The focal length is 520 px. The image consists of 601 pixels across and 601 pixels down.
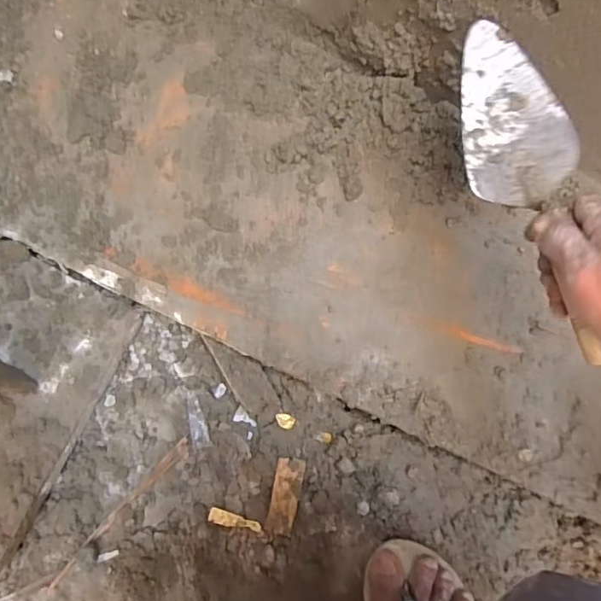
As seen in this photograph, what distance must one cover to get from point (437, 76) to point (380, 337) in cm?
28.3

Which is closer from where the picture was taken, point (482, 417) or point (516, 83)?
point (516, 83)

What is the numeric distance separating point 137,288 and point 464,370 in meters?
0.359

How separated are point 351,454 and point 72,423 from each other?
1.005 feet

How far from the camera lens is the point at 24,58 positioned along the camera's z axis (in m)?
0.575

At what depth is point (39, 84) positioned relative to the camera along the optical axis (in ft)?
1.880

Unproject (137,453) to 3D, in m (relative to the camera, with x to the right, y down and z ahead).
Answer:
(-0.181, 0.170, 0.561)

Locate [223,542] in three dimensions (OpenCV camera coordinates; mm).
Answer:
(-84, 262, 549)

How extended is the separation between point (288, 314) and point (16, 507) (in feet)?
1.112

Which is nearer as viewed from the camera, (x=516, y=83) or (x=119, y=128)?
(x=516, y=83)

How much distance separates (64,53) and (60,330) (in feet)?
1.014

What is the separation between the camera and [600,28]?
45.9 centimetres

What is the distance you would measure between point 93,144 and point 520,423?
0.548 metres

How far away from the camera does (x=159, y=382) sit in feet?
1.903

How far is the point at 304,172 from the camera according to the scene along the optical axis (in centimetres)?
58.3

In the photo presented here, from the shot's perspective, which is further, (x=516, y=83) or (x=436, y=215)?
(x=436, y=215)

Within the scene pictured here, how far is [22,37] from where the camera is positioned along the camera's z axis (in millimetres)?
577

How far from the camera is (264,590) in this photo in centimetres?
55.0

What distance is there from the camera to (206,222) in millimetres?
565

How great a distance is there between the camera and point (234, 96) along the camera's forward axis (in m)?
0.587

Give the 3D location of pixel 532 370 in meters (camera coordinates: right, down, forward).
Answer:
(0.248, 0.077, 0.576)
